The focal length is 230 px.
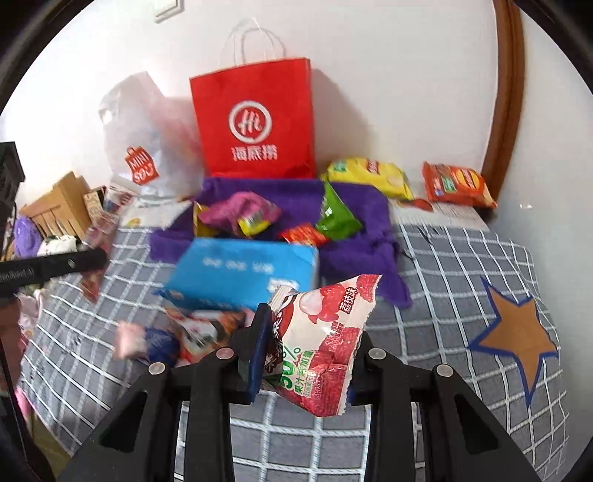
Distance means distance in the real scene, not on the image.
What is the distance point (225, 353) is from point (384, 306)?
0.693ft

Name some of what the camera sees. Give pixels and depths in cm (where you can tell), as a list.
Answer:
- yellow chip bag (371, 176): 42.8 cm
- red lychee jelly packet (322, 341): 8.2 cm
- wooden box (63, 208)
- blue tissue pack (241, 271): 22.0 cm
- orange packet (458, 184): 41.1 cm

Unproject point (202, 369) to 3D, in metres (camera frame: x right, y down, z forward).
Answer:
(-0.035, 0.041, 0.068)

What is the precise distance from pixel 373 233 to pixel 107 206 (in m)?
0.314

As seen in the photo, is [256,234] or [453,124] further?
[453,124]

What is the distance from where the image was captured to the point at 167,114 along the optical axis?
0.360m

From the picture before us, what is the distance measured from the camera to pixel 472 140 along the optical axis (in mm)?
400

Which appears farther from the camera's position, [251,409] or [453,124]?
[453,124]

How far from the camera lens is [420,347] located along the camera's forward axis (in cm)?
20.1

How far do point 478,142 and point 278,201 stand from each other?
52.4 cm

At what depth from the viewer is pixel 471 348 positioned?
18.5cm

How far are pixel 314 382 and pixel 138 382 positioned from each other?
0.210 ft

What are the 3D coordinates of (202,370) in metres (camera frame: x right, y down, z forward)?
(-0.034, 0.041, 0.067)

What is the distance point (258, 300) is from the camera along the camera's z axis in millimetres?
197

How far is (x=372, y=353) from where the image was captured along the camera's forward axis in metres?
0.077

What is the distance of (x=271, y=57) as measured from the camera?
345 mm

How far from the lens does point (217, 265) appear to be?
227mm
